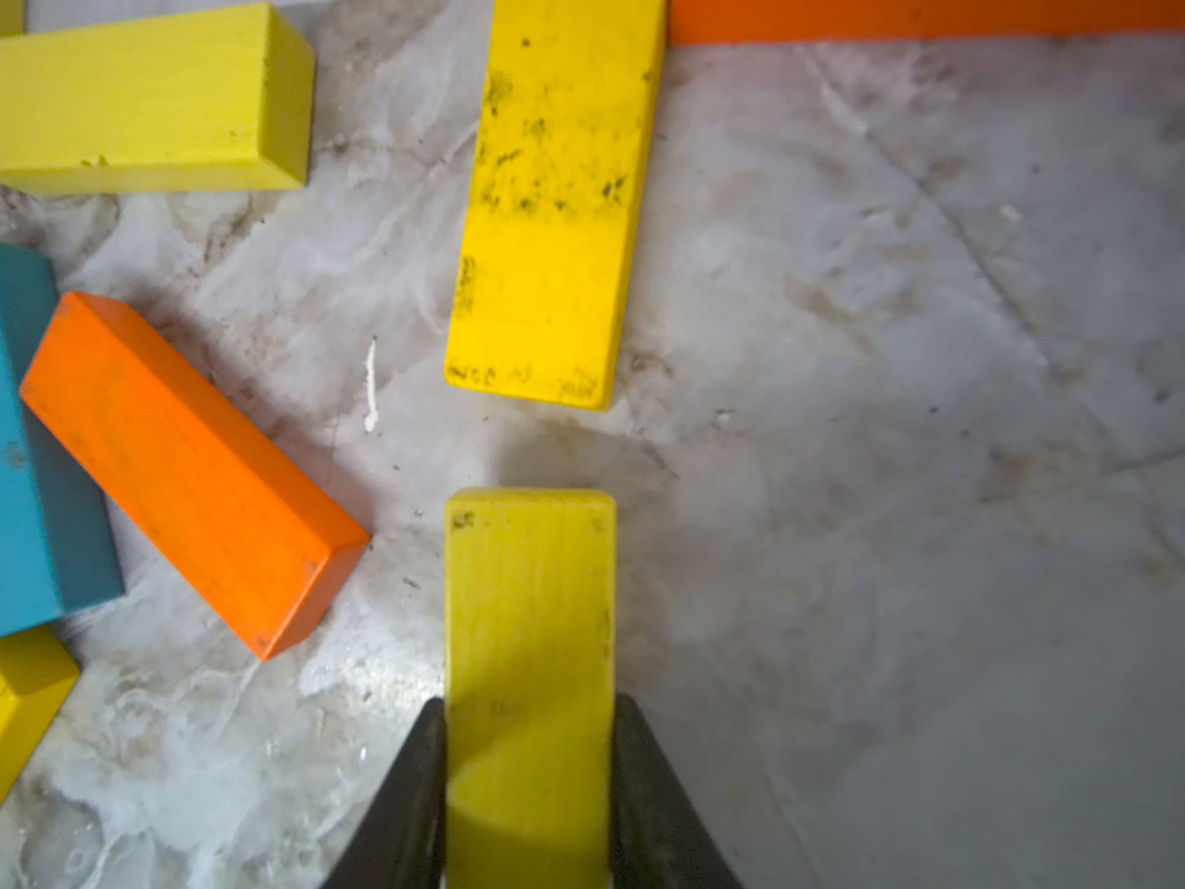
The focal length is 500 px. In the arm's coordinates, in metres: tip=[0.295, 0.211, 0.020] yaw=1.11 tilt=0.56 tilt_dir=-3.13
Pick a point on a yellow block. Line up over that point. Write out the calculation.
Yellow block: at (528, 587)
Where the gripper would land: (534, 725)
Gap right in the picture ≈ 0.003 m
Gap up in the picture ≈ 0.028 m
Picture right, in the arm's axes = (cos(yaw), sin(yaw)) = (cos(1.11), sin(1.11)) = (0.445, 0.896)
Picture up, in the arm's axes = (-sin(yaw), cos(yaw)) = (-0.896, 0.445)
Move = gap right × picture right + gap up × picture up = 0.003 × (0.445, 0.896) + 0.028 × (-0.896, 0.445) = (-0.024, 0.015) m
Target = tip + move = (0.295, 0.211) + (-0.024, 0.015) = (0.271, 0.226) m
Distance to move = √((-0.024)² + 0.015²) = 0.028 m
Lined up before the move (within 0.02 m)? 0.028 ≥ 0.02, so no
